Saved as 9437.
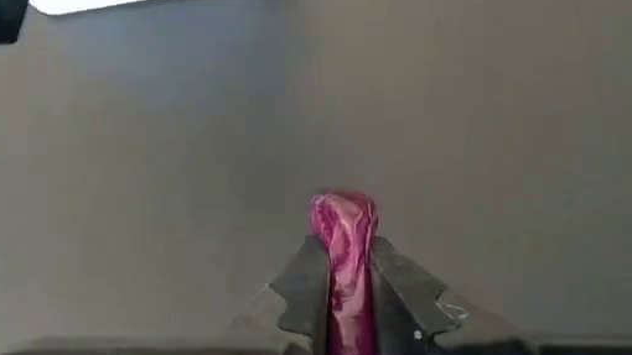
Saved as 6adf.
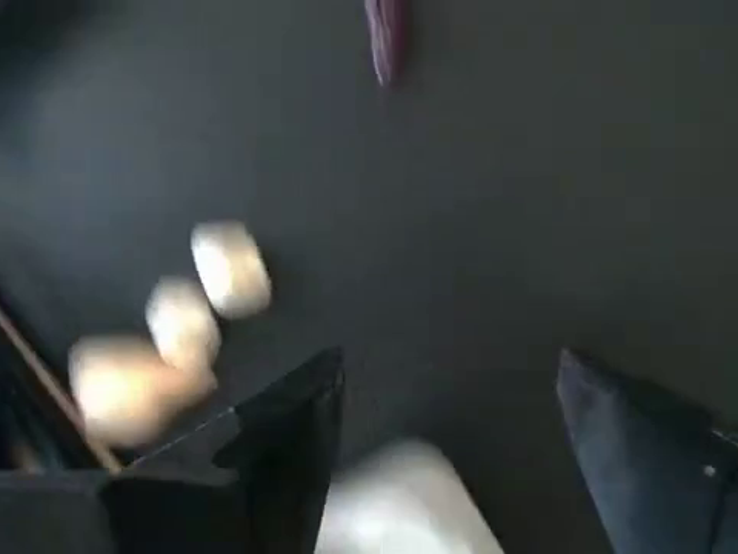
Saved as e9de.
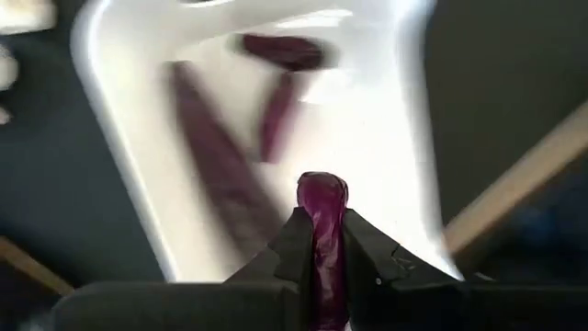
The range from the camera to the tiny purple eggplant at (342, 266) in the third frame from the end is 3.5 inches.
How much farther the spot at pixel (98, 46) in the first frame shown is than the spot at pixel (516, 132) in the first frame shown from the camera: 2.7 inches.
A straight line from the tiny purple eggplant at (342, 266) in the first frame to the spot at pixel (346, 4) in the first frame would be 7.1 inches long.
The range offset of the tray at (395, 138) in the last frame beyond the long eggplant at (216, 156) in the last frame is 1.5 inches.
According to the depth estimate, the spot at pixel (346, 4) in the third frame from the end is 8.8 inches from the camera.
